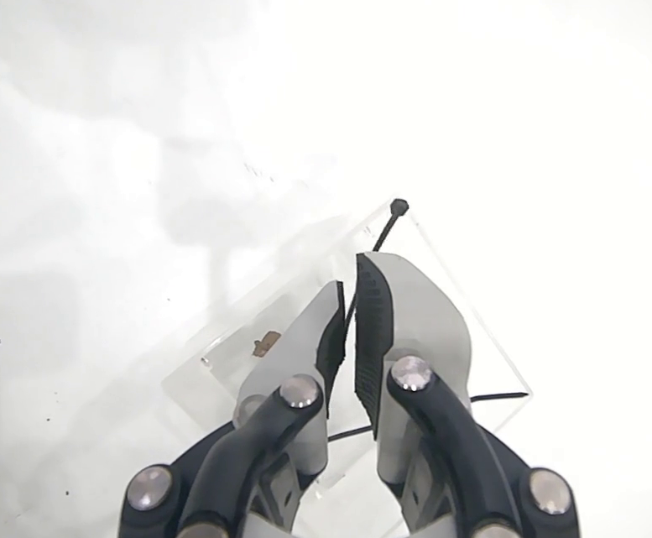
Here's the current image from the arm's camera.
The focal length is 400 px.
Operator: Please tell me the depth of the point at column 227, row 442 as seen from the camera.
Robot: Roughly 77 mm
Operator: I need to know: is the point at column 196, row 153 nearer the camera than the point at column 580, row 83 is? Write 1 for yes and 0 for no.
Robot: 1
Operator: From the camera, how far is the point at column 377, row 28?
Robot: Roughly 167 mm
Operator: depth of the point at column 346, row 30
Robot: Roughly 164 mm
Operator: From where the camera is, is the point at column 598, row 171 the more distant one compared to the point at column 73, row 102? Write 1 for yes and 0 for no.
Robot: 1
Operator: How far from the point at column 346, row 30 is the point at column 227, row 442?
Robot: Roughly 158 mm
